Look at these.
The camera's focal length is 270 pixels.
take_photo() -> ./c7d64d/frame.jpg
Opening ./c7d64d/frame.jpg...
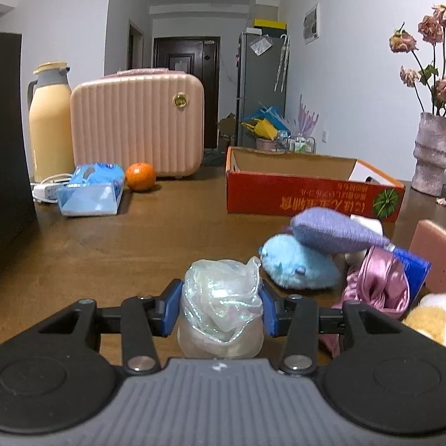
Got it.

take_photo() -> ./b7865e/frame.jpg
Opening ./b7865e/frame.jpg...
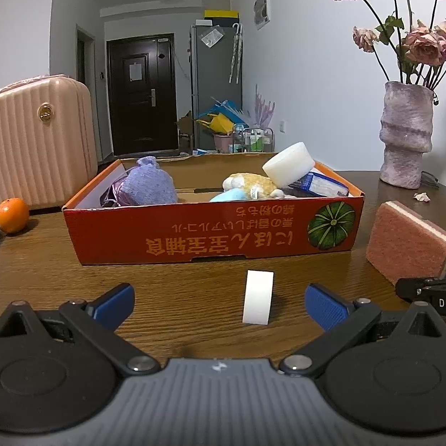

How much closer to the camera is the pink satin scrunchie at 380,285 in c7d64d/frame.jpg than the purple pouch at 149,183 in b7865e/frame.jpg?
9.8 cm
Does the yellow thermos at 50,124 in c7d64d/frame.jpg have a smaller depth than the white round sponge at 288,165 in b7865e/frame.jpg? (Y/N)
N
